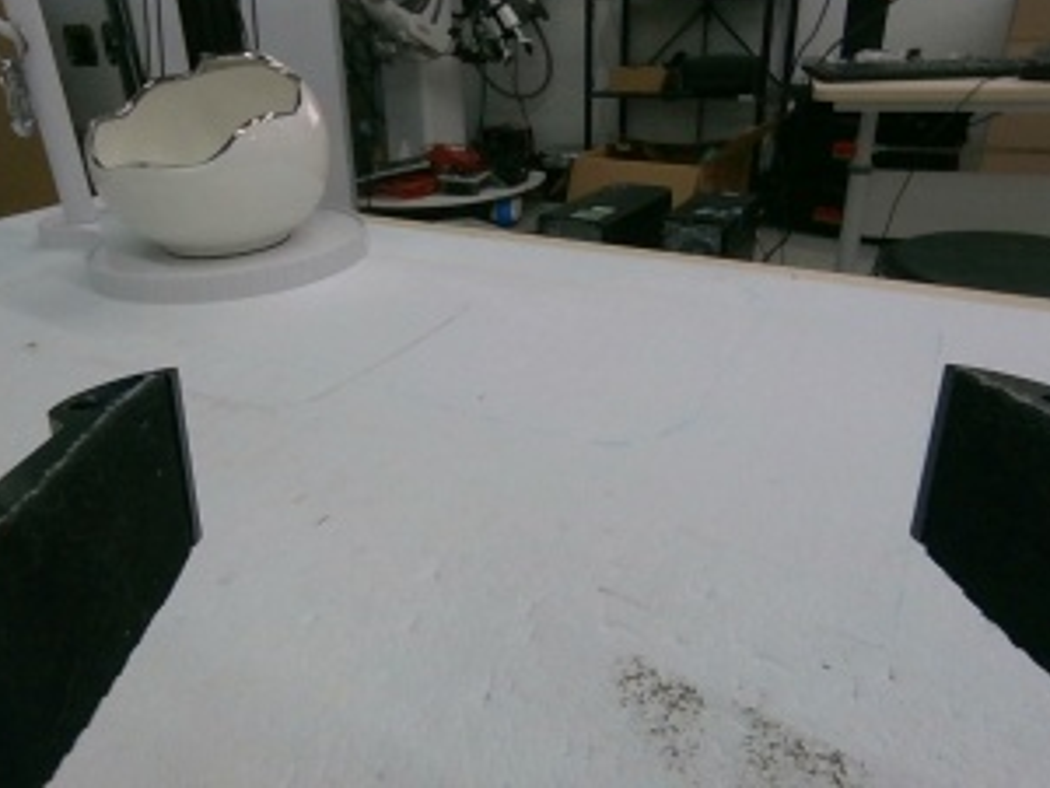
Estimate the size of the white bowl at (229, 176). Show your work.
Actual size ≈ 12.4 cm
Edges: (112, 206), (321, 117)
Size in pixels = √((321 - 112)² + (206 - 117)²) = 227 px
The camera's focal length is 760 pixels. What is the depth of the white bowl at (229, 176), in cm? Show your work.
Depth = focal length · actual size / size in pixels = 760 · 12.4 / 227 = 41.5 cm
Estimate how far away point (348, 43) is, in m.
2.869
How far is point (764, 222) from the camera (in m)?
2.742
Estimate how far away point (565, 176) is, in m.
3.162
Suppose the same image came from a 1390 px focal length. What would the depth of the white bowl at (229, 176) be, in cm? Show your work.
Depth = focal length · actual size / size in pixels = 1390 · 12.4 / 227 = 75.9 cm
